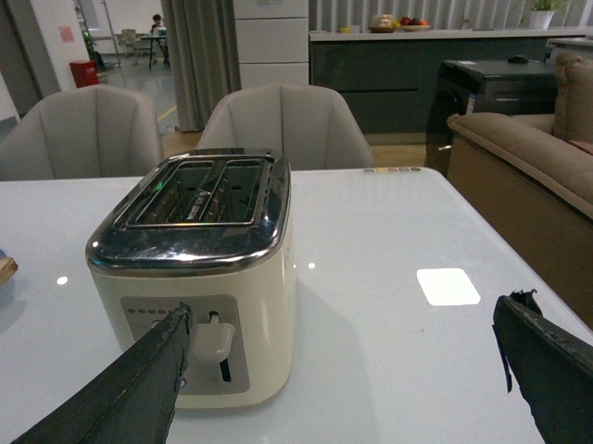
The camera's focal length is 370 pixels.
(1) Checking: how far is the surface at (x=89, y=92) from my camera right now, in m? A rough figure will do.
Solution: 1.03 m.
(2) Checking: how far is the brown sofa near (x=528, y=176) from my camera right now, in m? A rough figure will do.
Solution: 1.18 m.
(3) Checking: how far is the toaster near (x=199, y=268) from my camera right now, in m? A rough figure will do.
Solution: 0.25 m.
